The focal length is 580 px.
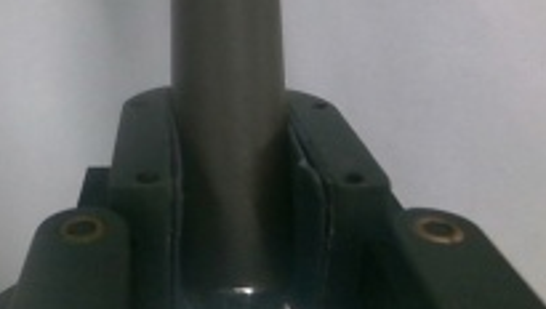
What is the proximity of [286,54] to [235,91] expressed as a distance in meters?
0.100

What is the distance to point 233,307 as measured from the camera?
76mm

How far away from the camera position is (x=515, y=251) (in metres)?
0.176

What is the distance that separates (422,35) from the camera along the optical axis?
191mm

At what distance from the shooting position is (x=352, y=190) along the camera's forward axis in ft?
0.229

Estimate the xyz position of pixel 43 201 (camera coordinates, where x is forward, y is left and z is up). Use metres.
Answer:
(0.148, 0.061, -0.013)

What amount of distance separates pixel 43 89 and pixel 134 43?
3.0cm

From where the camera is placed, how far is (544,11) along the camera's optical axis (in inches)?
8.02

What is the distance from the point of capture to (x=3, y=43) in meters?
0.157

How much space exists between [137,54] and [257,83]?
0.310 ft

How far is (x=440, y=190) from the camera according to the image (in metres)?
0.176

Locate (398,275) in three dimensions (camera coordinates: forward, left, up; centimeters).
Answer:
(6.5, -1.3, -1.2)

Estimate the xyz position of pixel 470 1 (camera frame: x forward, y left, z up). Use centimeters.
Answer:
(19.9, -6.3, 5.1)

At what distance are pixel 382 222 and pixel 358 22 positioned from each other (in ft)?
0.417

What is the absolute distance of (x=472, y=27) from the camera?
19.6 cm

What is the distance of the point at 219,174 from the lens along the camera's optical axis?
0.078 m

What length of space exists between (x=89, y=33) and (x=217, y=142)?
104 millimetres

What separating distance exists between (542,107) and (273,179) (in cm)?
14.0
